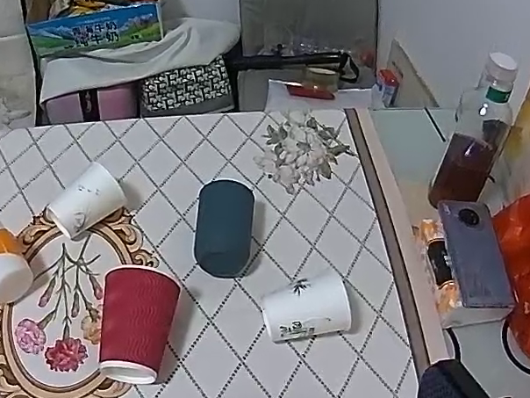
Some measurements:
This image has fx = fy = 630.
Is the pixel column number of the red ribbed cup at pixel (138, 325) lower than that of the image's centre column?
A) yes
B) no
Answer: A
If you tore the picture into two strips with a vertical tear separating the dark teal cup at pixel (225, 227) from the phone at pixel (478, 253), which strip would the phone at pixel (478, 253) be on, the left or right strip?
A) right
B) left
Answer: A
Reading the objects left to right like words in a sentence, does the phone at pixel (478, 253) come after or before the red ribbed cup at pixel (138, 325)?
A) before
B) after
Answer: B
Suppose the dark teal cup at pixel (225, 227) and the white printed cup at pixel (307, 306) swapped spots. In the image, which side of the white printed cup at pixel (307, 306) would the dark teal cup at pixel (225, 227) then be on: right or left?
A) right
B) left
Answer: A
